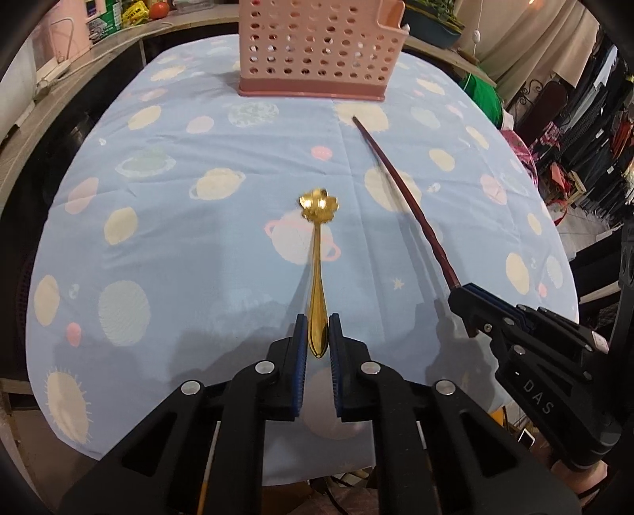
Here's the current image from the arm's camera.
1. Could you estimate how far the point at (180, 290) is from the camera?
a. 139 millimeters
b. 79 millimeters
a.
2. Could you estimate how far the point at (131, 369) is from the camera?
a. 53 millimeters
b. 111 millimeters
b.
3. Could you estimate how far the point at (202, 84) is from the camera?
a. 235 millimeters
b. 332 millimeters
a.
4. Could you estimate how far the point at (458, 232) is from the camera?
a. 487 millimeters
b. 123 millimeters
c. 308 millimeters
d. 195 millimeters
d.
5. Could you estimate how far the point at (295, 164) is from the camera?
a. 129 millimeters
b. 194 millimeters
b.
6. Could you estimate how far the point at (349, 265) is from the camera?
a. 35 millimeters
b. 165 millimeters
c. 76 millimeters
b.
